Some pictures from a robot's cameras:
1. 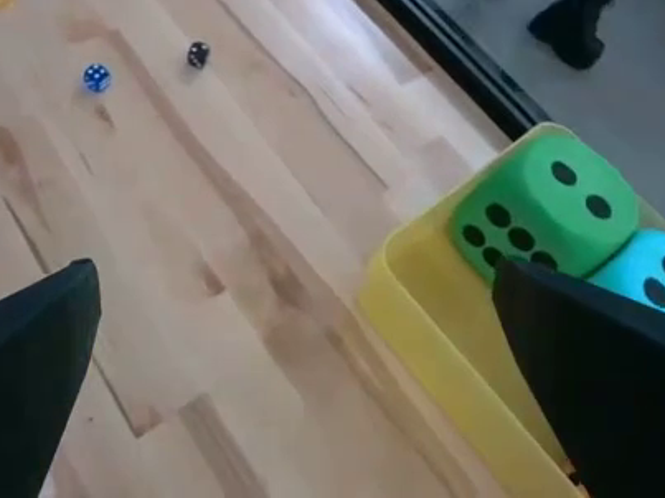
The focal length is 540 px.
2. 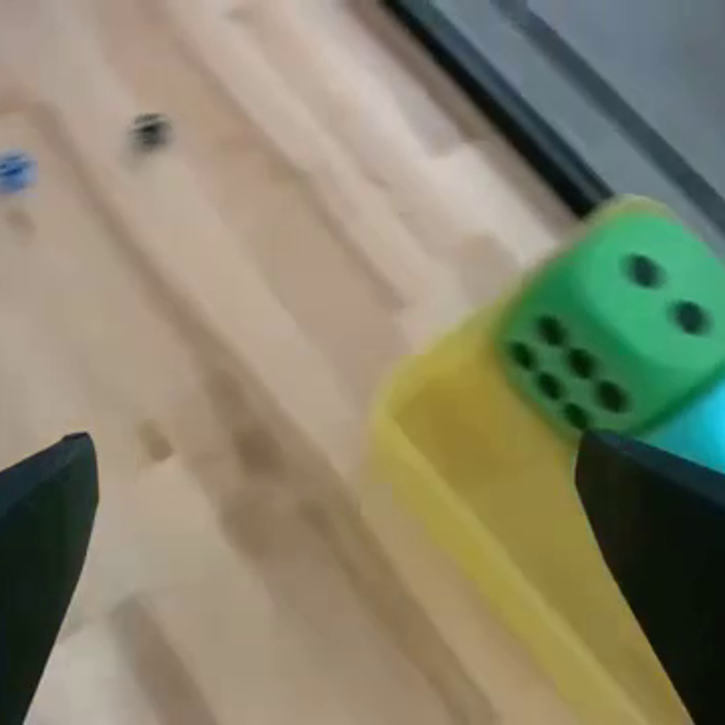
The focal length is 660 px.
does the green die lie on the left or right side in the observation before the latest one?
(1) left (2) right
(2) right
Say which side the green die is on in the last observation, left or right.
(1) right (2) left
(1) right
